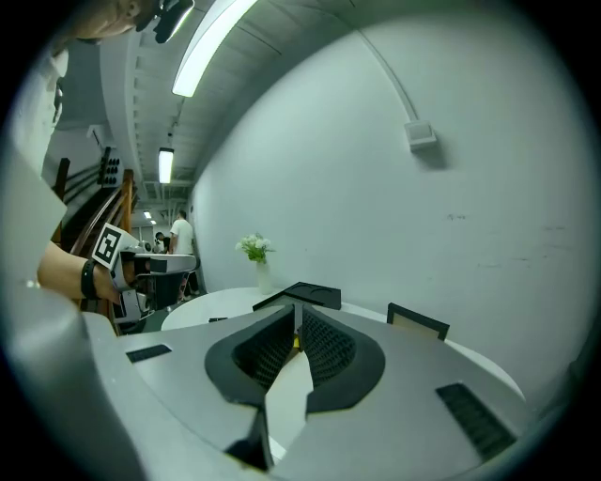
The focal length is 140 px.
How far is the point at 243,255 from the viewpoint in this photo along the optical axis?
3.627ft

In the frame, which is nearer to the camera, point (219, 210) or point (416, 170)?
point (416, 170)

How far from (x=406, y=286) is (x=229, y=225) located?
134.7 centimetres

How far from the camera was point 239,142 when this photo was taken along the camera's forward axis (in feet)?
3.433

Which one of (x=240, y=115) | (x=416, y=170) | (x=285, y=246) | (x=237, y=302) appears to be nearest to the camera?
(x=416, y=170)

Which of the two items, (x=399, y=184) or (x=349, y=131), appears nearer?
(x=399, y=184)

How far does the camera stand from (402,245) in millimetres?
405

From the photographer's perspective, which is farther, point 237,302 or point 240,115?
point 240,115

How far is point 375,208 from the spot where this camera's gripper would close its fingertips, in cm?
46.8

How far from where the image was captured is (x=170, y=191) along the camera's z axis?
2.694 metres

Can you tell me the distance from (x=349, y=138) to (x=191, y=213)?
3420 mm

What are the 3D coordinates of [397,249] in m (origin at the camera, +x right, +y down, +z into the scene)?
(0.326, 0.037, 0.416)

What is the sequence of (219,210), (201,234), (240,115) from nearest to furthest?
(240,115) → (219,210) → (201,234)

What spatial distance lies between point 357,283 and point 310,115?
2.667ft

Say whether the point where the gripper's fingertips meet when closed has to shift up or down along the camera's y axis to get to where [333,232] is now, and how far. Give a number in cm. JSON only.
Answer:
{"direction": "up", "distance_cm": 7.7}

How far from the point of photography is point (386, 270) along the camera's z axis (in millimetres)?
444

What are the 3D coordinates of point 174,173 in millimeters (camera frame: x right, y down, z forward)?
(-2655, -1378, 2254)

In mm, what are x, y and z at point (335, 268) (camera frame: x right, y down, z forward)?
(151, 126, 578)

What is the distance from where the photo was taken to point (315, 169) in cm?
59.7

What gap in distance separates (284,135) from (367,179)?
21.91 inches

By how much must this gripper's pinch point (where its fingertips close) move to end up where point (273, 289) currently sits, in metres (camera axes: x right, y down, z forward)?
(-0.136, 0.231, 0.642)

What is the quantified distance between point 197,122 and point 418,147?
230.7 centimetres

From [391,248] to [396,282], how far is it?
12.0 cm

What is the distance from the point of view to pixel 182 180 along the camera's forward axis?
2460 millimetres

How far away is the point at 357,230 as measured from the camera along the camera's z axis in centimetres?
50.6

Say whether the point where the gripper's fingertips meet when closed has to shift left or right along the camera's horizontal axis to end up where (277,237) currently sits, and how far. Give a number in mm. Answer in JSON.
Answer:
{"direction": "left", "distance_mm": 121}

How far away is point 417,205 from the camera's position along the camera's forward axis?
363mm
